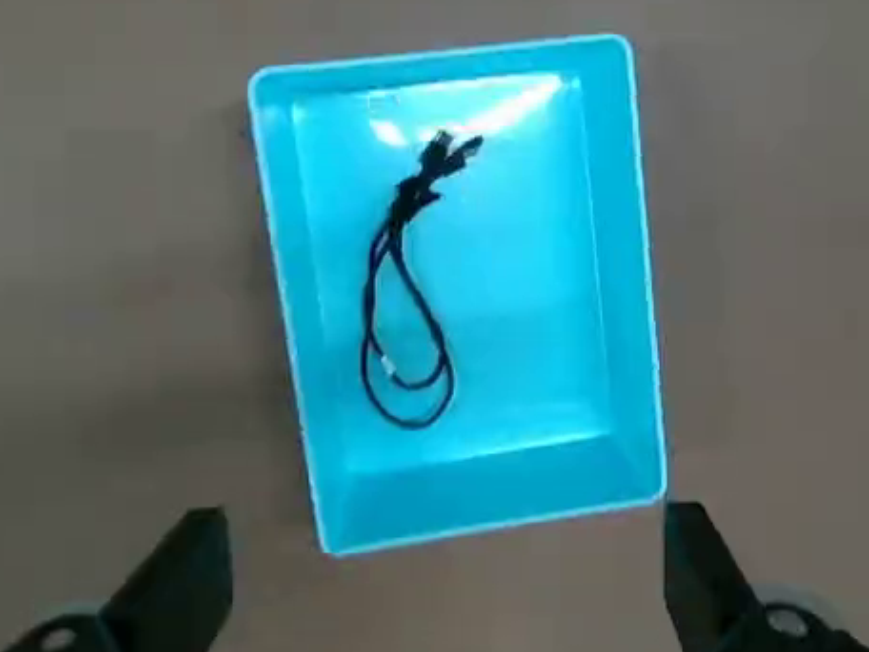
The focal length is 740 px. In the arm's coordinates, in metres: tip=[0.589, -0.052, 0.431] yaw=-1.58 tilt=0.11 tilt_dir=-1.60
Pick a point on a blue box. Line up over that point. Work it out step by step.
Blue box: at (526, 262)
Where the gripper would land: (423, 257)
Error right in the picture: about 0.081 m
Error up in the picture: about -0.005 m
Picture right, in the arm's axes = (cos(yaw), sin(yaw)) = (cos(-1.58), sin(-1.58)) = (-0.009, -1.000)
Picture up, in the arm's axes = (-sin(yaw), cos(yaw)) = (1.000, -0.009)
Move = error right * picture right + error up * picture up = 0.081 * (-0.009, -1.000) + (-0.005) * (1.000, -0.009) = (-0.006, -0.081) m
Target = tip + move = (0.589, -0.052) + (-0.006, -0.081) = (0.583, -0.133) m
Distance to move = sqrt((-0.006)^2 + (-0.081)^2) = 0.081 m
Lined up before the move (within 0.02 m)? 0.081 >= 0.02, so no
